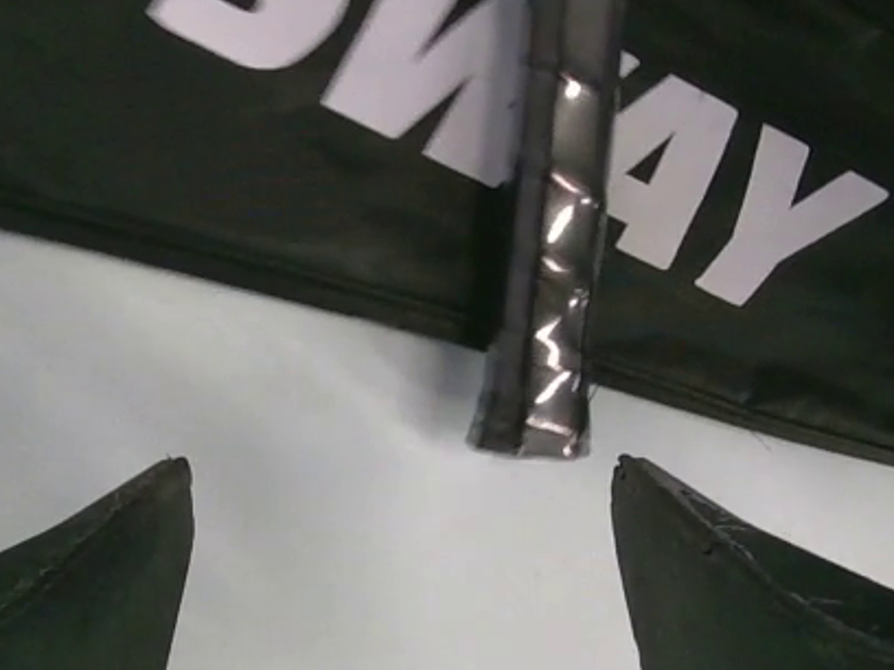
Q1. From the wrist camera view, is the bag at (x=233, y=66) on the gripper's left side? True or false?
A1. true

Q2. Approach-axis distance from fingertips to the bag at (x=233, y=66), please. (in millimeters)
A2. 114

